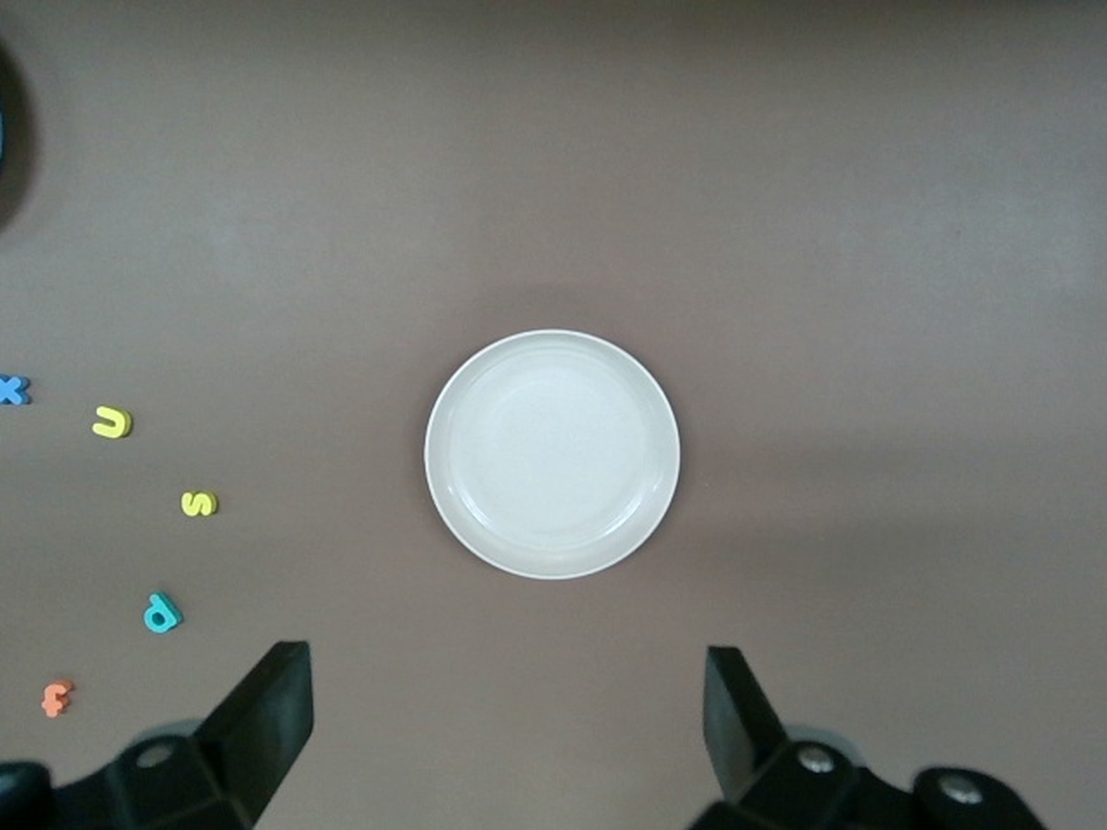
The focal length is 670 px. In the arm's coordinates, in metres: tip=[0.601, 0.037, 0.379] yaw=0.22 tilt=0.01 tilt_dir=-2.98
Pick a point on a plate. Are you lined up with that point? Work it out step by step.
Plate: at (550, 453)
Where the gripper would land: (546, 438)
Offset right in the image: about 0.003 m
Offset up in the image: about -0.012 m
Image right, in the arm's axes = (cos(yaw), sin(yaw)) = (cos(0.22), sin(0.22)) = (0.976, 0.218)
Image up, in the arm's axes = (-sin(yaw), cos(yaw)) = (-0.218, 0.976)
Move = offset right * image right + offset up * image up = 0.003 * (0.976, 0.218) + (-0.012) * (-0.218, 0.976) = (0.006, -0.011) m
Target = tip + move = (0.601, 0.037) + (0.006, -0.011) = (0.607, 0.026) m
Distance to move = sqrt(0.006^2 + (-0.011)^2) = 0.013 m
Lined up (within 0.02 m)? 0.013 < 0.02, so yes
